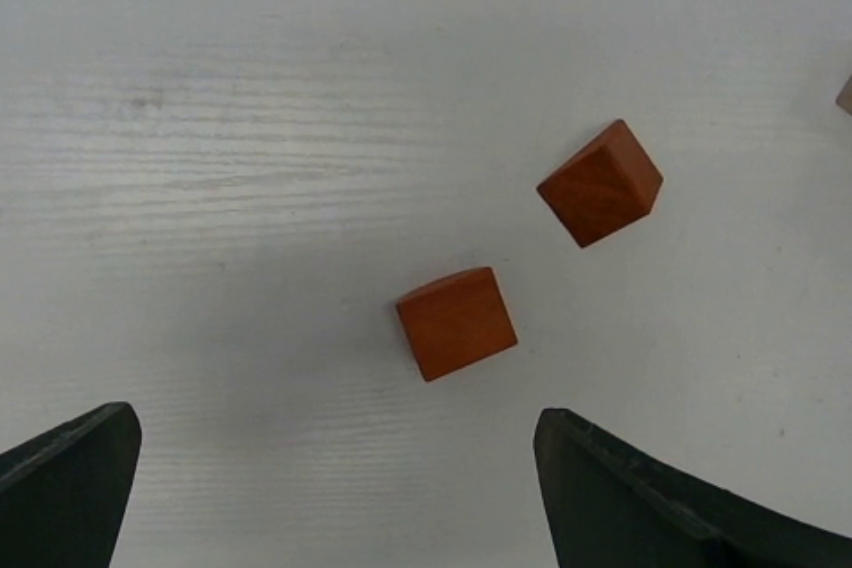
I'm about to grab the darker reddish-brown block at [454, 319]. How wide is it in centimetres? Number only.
3.5
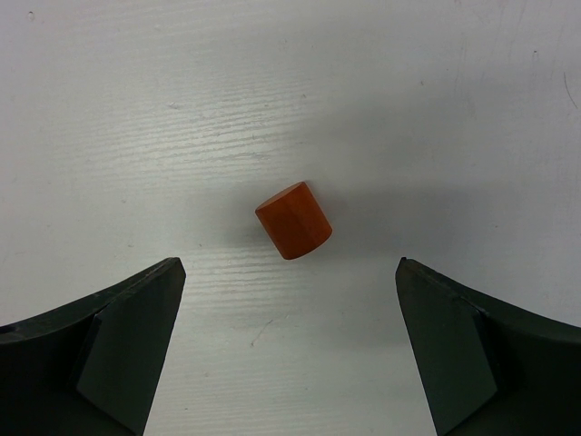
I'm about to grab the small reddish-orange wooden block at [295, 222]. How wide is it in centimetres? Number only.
2.8
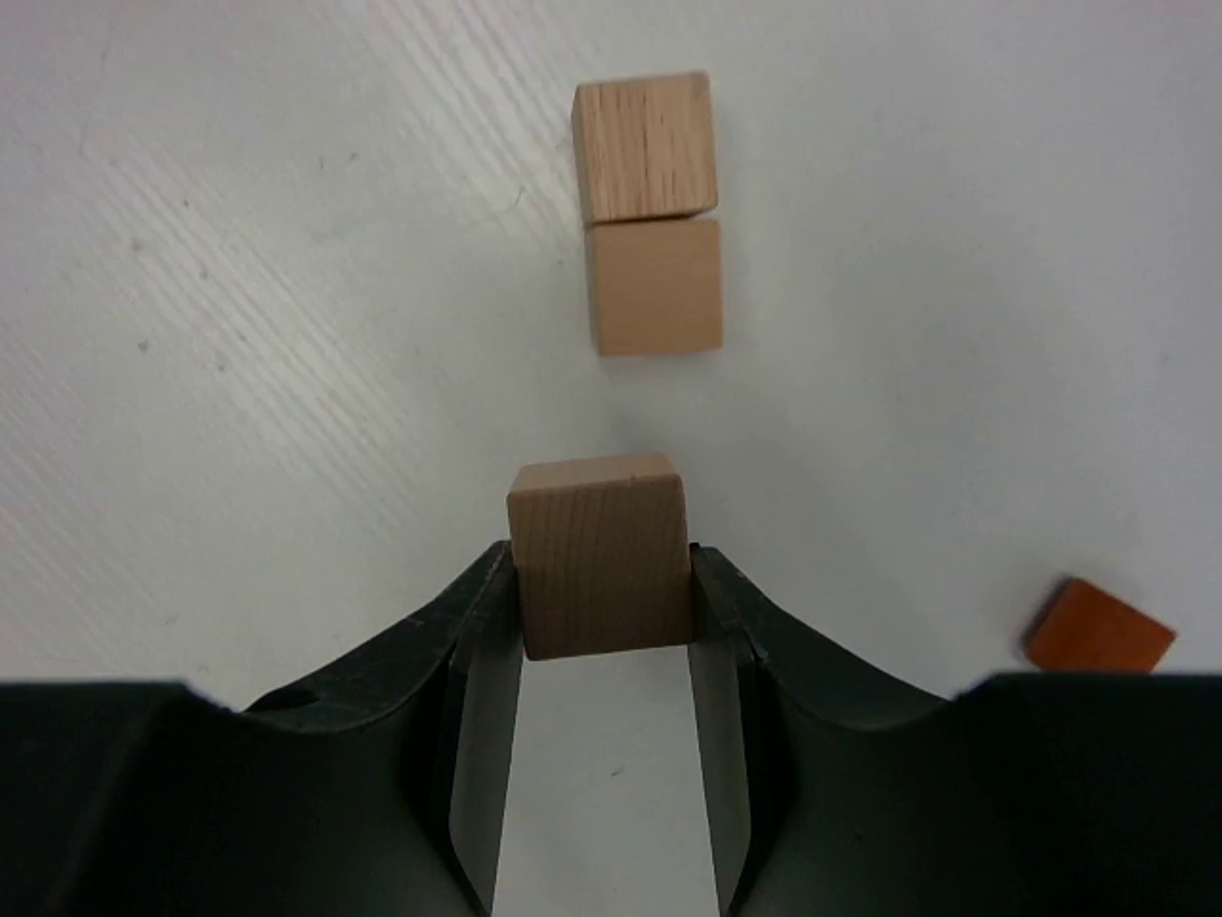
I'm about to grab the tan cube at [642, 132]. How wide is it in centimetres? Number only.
3.0
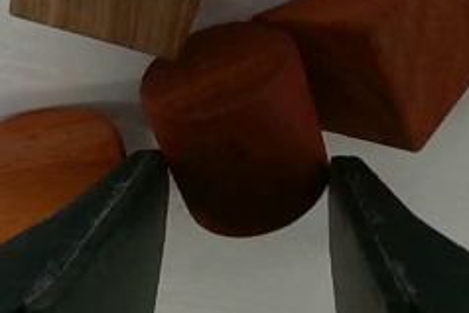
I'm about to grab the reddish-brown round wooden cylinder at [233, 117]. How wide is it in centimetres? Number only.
2.7
